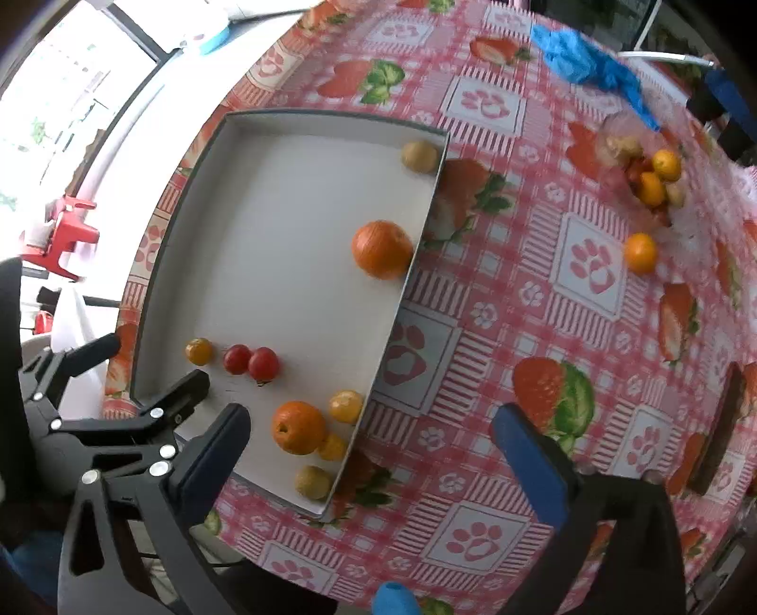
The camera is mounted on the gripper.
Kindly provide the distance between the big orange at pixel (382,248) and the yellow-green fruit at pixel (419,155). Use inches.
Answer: 3.4 in
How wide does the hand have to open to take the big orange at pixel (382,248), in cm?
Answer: 4.1 cm
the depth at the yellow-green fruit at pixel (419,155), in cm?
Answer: 19.2 cm
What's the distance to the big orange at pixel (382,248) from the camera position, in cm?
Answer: 18.0 cm
